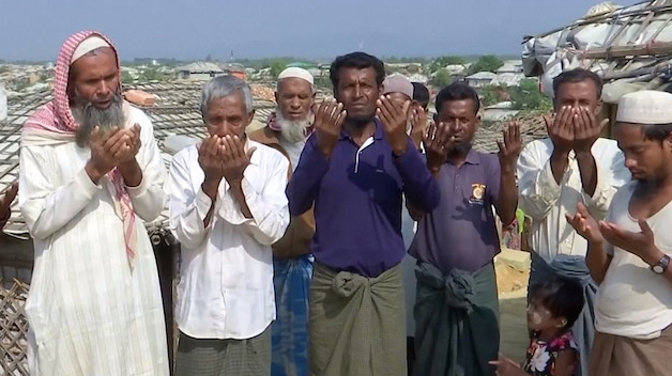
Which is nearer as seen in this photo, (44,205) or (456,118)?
(44,205)

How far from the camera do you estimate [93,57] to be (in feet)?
9.16

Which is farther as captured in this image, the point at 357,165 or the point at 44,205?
the point at 357,165

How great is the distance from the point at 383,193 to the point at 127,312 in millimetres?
1182

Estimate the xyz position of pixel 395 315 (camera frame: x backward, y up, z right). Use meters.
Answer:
(-3.34, -0.57, 0.26)

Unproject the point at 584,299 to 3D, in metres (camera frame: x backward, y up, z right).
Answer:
(-3.31, -0.49, 1.10)

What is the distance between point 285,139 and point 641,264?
210 centimetres

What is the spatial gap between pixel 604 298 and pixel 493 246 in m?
0.91

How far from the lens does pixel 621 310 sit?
2.66m

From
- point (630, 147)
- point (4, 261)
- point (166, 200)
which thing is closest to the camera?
point (630, 147)

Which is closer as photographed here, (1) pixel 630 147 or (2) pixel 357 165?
(1) pixel 630 147

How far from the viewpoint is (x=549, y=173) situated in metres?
3.21

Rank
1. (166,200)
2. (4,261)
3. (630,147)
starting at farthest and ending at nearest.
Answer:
(4,261) → (166,200) → (630,147)

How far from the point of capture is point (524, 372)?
127 inches

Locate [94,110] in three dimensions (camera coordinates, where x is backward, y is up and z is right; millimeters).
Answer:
(-2829, 292, -908)

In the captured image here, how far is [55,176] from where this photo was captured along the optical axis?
9.31 ft

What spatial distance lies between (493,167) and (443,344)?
35.0 inches

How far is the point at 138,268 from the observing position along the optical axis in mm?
2999

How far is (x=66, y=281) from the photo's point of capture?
284 centimetres

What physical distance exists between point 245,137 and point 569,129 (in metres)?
1.30

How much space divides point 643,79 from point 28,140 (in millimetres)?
4387

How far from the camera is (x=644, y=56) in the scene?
5.87 m

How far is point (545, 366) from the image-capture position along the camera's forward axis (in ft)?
10.5
